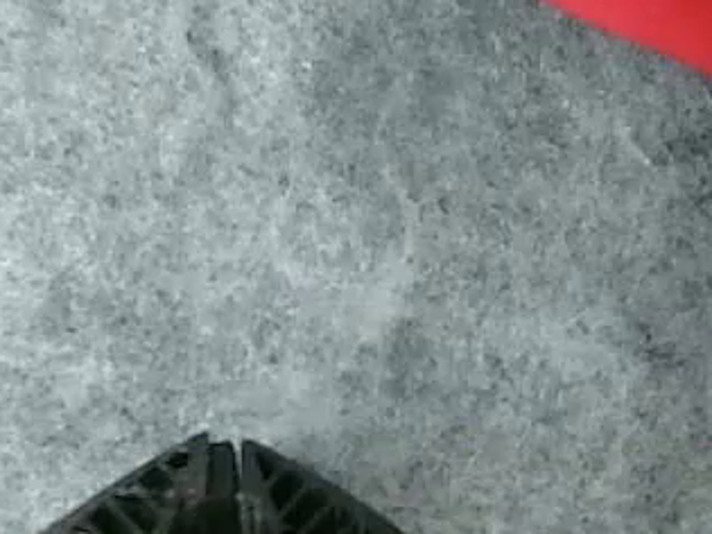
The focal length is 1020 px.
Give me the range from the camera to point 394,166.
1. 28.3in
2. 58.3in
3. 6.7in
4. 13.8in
3.
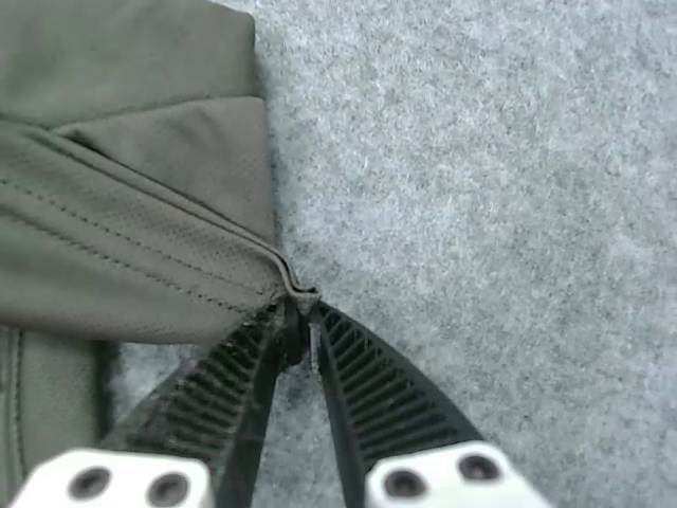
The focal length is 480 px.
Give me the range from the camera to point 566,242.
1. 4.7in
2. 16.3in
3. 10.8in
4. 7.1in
4.
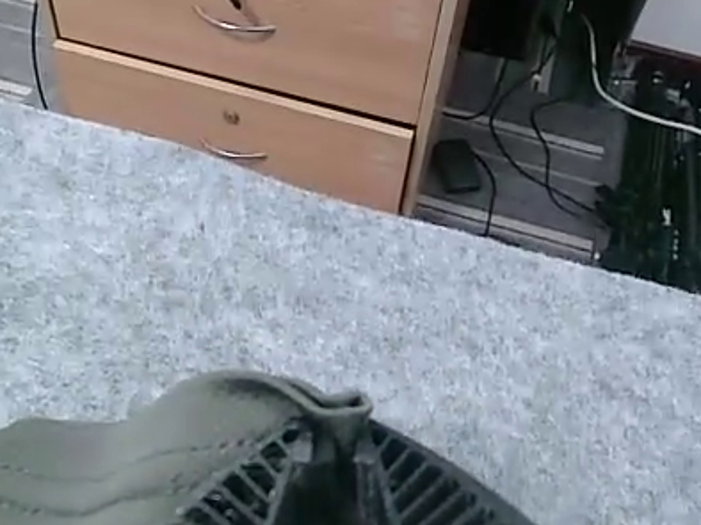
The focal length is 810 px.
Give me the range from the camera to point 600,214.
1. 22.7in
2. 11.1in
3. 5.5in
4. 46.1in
4.
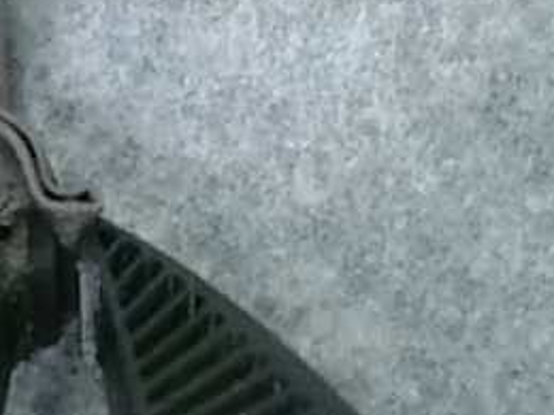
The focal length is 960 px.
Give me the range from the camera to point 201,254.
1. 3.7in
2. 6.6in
2.
